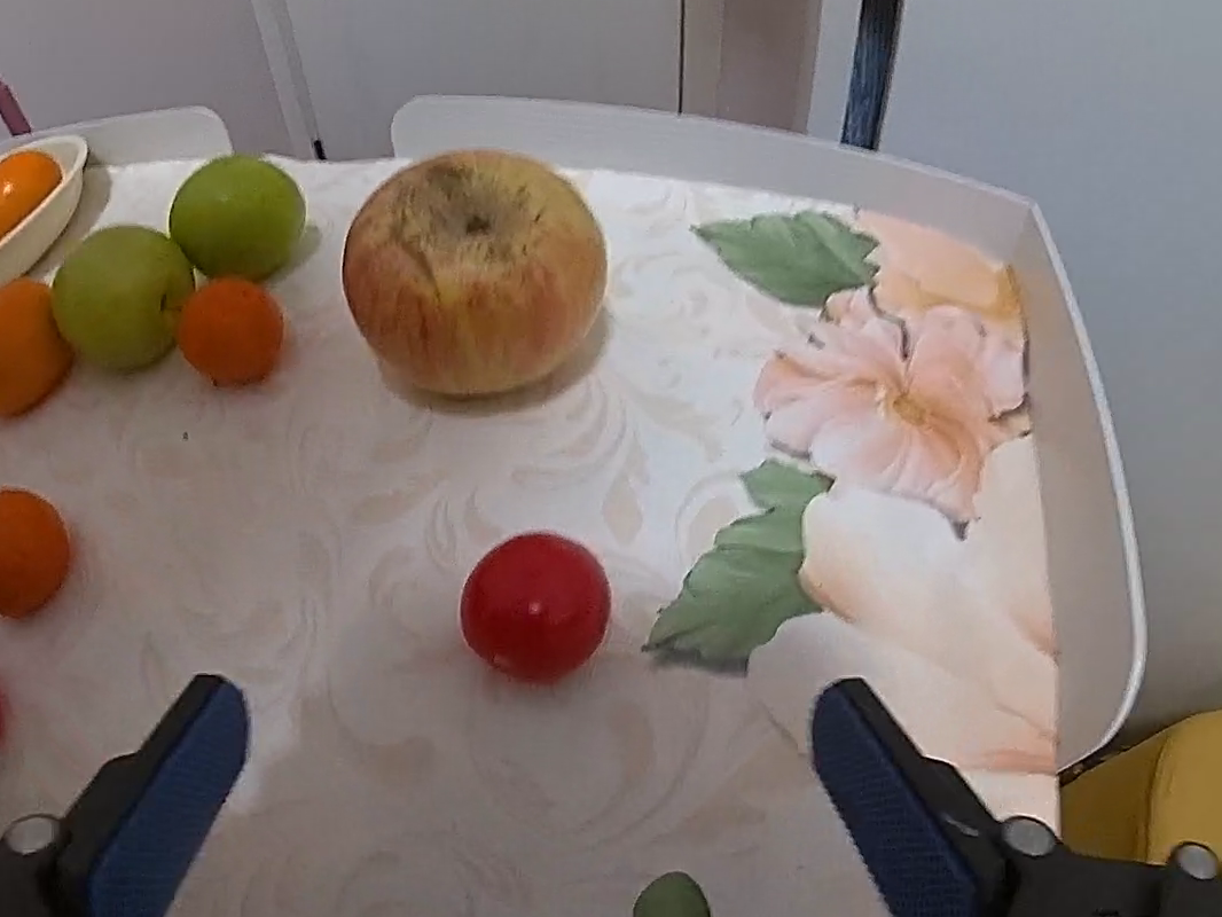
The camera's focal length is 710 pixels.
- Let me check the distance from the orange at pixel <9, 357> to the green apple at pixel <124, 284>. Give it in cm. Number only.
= 5.7
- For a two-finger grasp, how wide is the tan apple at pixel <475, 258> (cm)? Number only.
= 6.7
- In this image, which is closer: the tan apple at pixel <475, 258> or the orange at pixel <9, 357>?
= tan apple
